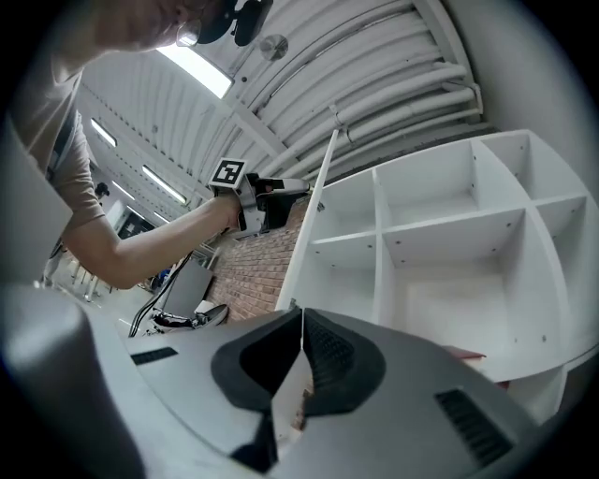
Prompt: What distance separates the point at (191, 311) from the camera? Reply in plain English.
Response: It's 1.627m away.

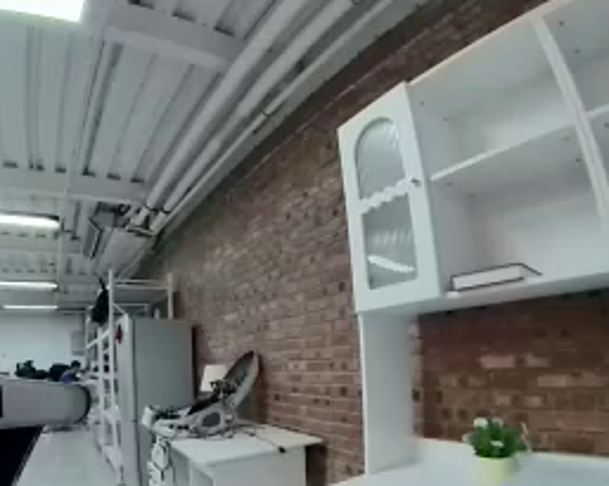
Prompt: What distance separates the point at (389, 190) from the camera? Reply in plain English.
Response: It's 1.060m away.

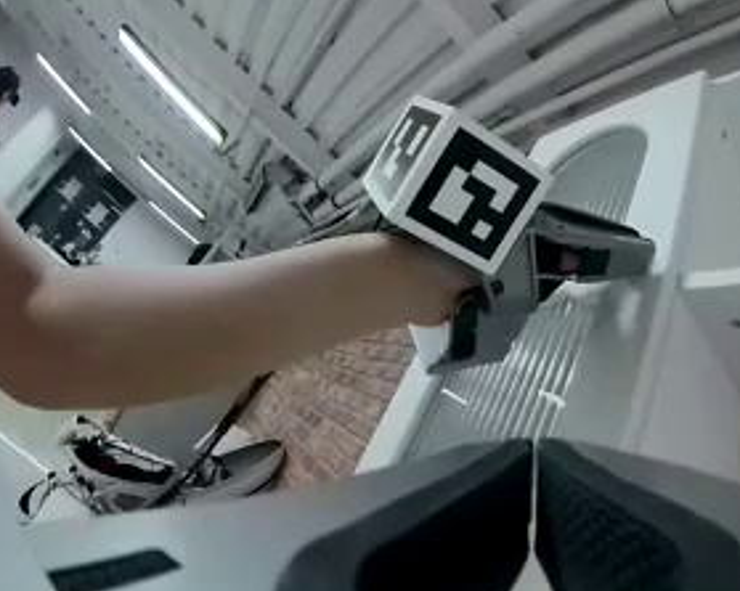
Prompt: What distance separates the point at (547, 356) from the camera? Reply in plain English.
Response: It's 0.313m away.

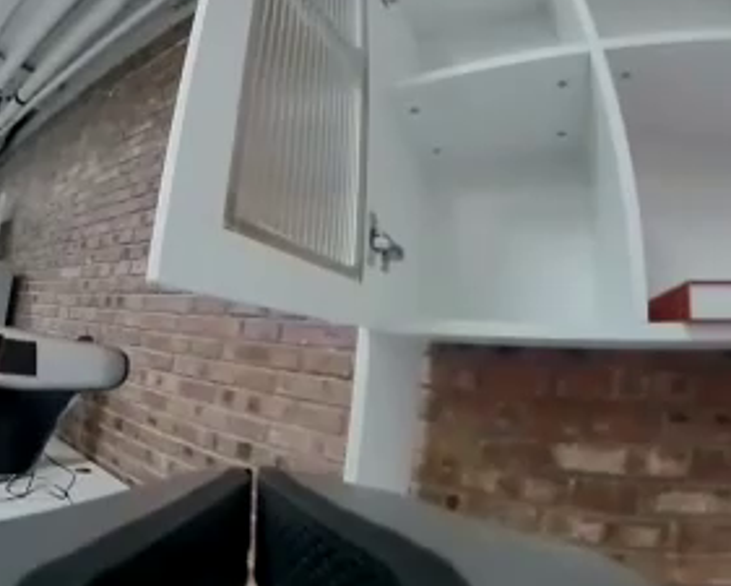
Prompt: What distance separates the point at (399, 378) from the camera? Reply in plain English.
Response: It's 0.570m away.

